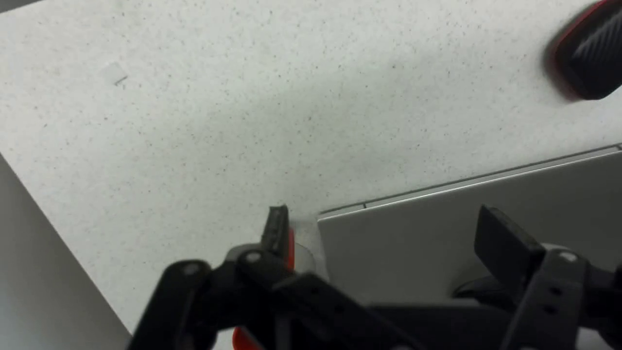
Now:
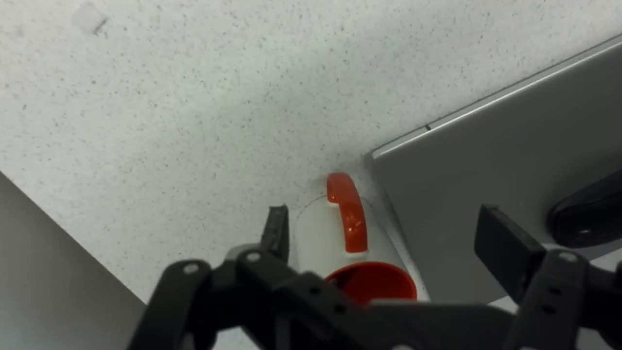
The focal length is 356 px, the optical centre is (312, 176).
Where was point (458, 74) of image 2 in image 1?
[397, 169]
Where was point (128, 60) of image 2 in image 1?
[136, 108]
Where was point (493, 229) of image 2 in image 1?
on the gripper
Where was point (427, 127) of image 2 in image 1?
[365, 205]
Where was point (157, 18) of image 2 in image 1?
[166, 83]
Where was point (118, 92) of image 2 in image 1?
[123, 129]
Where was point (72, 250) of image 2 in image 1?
[52, 238]
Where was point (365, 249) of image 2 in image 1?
hidden
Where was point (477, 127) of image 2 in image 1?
[404, 213]
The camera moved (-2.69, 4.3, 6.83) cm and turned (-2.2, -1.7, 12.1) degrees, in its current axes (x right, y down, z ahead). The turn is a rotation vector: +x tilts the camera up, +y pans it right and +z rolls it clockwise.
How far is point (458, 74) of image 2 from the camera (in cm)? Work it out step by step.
Match in image 1: (397, 169)
Lens distortion: small
Without the rotation = (397, 169) rotated by (2.2, 1.7, -12.1) degrees = (404, 136)
Shift in y = 136 − 74 = 62 px
Pixels from centre = 136 − 176 = -40 px
Depth = (focal length × move down − pixels from centre × move ahead) / shift = (356 × 4.3 − (-40) × 6.83) / 62 = (1530.8 − (-273.2)) / 62 = 1804 / 62 = 29.1 cm
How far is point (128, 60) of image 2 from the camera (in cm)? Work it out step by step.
Match in image 1: (136, 108)
Lens distortion: small
Without the rotation = (136, 108) rotated by (2.2, 1.7, -12.1) degrees = (136, 132)
Shift in y = 132 − 60 = 72 px
Pixels from centre = 132 − 176 = -44 px
Depth = (focal length × move down − pixels from centre × move ahead) / shift = (356 × 4.3 − (-44) × 6.83) / 72 = (1530.8 − (-300.52)) / 72 = 1831.32 / 72 = 25.4 cm
